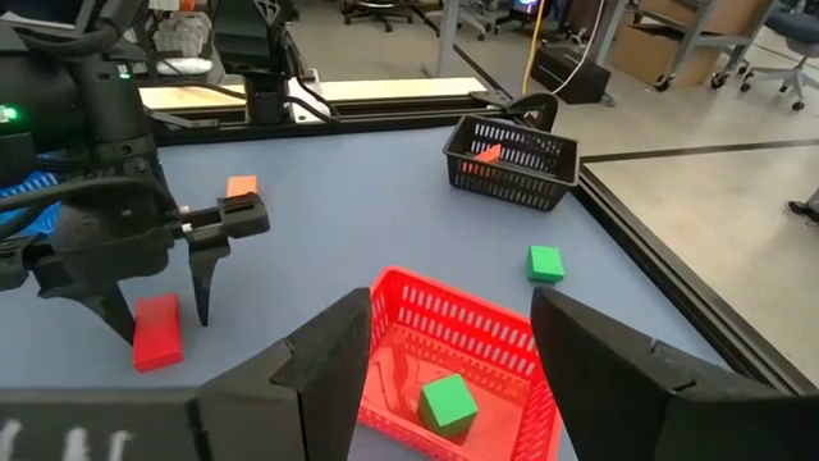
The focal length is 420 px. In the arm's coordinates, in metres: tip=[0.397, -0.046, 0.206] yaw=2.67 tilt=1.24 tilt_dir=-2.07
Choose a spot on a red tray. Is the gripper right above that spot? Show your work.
Red tray: at (444, 333)
Where the gripper would land: below the image
Error right in the image ≈ 0.030 m
Error up in the image ≈ 0.134 m
Image right, in the arm's axes = (cos(yaw), sin(yaw)) = (cos(2.67), sin(2.67)) = (-0.891, 0.454)
Image up, in the arm's axes = (-sin(yaw), cos(yaw)) = (-0.454, -0.891)
Move = error right × image right + error up × image up = 0.030 × (-0.891, 0.454) + 0.134 × (-0.454, -0.891) = (-0.088, -0.106) m
Goal = tip + move = (0.397, -0.046) + (-0.088, -0.106) = (0.309, -0.152) m
Distance to move = √((-0.088)² + (-0.106)²) = 0.138 m
Lined up (within 0.02 m)? 0.138 ≥ 0.02, so no
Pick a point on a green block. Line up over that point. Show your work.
Green block: at (448, 407)
Where the gripper would land: below the image
Error right in the image ≈ 0.026 m
Error up in the image ≈ 0.063 m
Image right, in the arm's axes = (cos(yaw), sin(yaw)) = (cos(2.67), sin(2.67)) = (-0.891, 0.454)
Image up, in the arm's axes = (-sin(yaw), cos(yaw)) = (-0.454, -0.891)
Move = error right × image right + error up × image up = 0.026 × (-0.891, 0.454) + 0.063 × (-0.454, -0.891) = (-0.052, -0.044) m
Goal = tip + move = (0.397, -0.046) + (-0.052, -0.044) = (0.345, -0.090) m
Distance to move = √((-0.052)² + (-0.044)²) = 0.068 m
Lined up before the move (within 0.02 m)? 0.068 ≥ 0.02, so no
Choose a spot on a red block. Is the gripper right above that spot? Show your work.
Red block: at (158, 334)
Where the gripper would land: below the image
Error right in the image ≈ -0.190 m
Error up in the image ≈ 0.117 m
Image right, in the arm's axes = (cos(yaw), sin(yaw)) = (cos(2.67), sin(2.67)) = (-0.891, 0.454)
Image up, in the arm's axes = (-sin(yaw), cos(yaw)) = (-0.454, -0.891)
Move = error right × image right + error up × image up = -0.190 × (-0.891, 0.454) + 0.117 × (-0.454, -0.891) = (0.116, -0.191) m
Goal = tip + move = (0.397, -0.046) + (0.116, -0.191) = (0.513, -0.237) m
Distance to move = √(0.116² + (-0.191)²) = 0.223 m
Lined up (within 0.02 m)? 0.223 ≥ 0.02, so no
